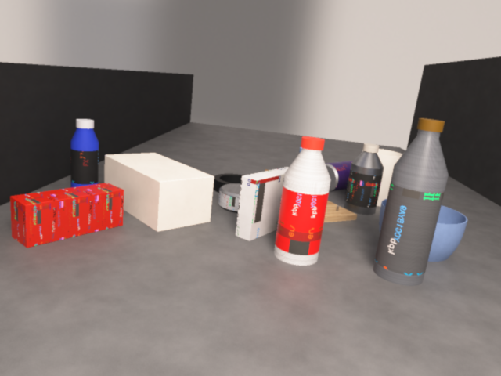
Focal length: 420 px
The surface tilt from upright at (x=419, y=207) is 0 degrees.
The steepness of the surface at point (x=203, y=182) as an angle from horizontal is 89 degrees.
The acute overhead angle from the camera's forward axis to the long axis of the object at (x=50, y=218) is 37 degrees.
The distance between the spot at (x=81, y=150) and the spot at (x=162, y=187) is 9 in.
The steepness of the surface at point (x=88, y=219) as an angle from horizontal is 90 degrees.
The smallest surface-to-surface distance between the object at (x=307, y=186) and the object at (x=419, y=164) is 3 in.
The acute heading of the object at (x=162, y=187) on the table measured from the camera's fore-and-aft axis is 44 degrees.
